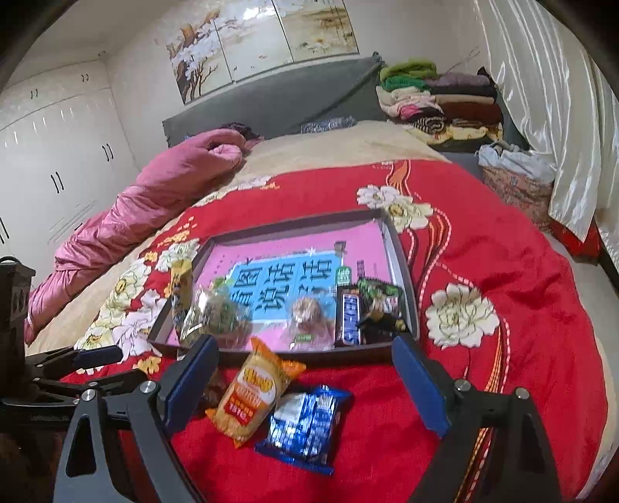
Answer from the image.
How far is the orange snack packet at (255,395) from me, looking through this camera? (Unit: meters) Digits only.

0.165

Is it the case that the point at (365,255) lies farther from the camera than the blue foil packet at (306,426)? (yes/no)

yes

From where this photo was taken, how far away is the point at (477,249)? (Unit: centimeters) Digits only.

24.4

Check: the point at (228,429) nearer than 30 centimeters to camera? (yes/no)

yes

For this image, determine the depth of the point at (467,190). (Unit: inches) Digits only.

14.4

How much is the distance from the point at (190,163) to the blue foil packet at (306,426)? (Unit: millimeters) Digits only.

881

